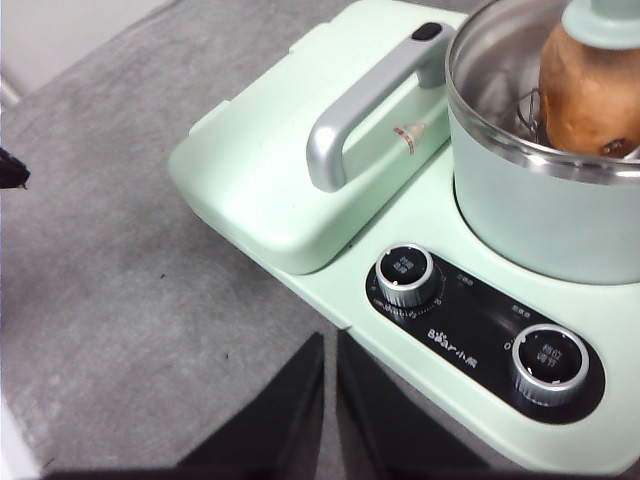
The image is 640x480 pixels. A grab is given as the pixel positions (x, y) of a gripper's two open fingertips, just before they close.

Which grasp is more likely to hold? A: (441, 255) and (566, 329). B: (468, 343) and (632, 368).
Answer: B

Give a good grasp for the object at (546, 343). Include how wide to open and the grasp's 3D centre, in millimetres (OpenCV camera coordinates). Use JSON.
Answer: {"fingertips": [[489, 346], [609, 393]], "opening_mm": 55, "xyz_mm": [106, 63, 220]}

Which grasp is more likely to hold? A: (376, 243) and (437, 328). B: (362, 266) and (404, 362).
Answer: A

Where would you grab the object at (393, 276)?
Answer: [[385, 238], [431, 330]]

